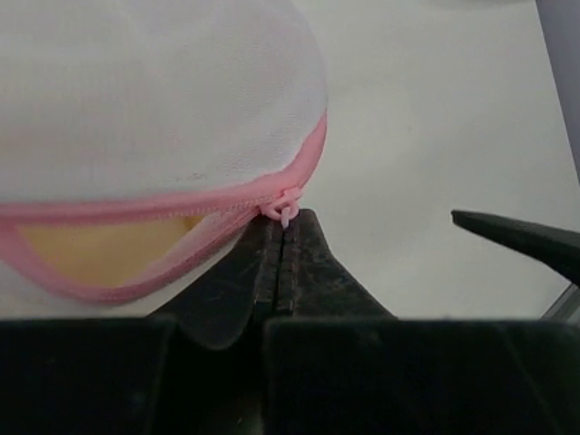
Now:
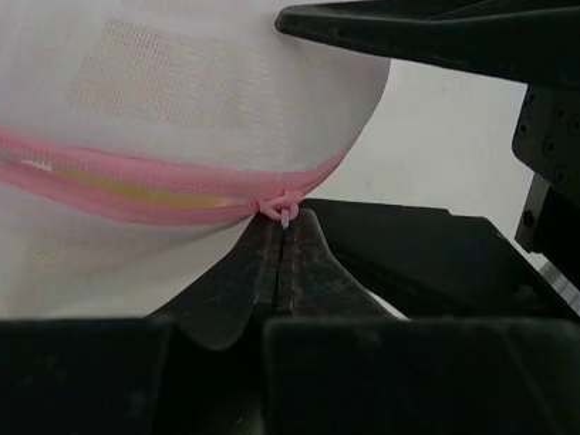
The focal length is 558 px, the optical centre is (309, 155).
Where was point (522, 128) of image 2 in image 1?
moved
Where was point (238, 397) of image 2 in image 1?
on the gripper
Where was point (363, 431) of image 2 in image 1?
on the gripper
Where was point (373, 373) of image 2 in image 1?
on the gripper
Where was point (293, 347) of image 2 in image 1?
on the gripper
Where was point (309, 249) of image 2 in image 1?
on the gripper
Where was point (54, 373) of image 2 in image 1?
on the gripper
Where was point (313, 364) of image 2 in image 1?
on the gripper
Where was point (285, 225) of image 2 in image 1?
on the gripper
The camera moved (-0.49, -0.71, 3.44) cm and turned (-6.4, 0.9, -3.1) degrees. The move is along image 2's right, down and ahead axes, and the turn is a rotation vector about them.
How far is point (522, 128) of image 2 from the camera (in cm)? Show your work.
In image 1: it moved, so can't triangulate
Depth ≈ 17.5 cm
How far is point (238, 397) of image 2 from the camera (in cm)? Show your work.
In image 1: it moves with the camera, so can't triangulate
Depth ≈ 5.2 cm
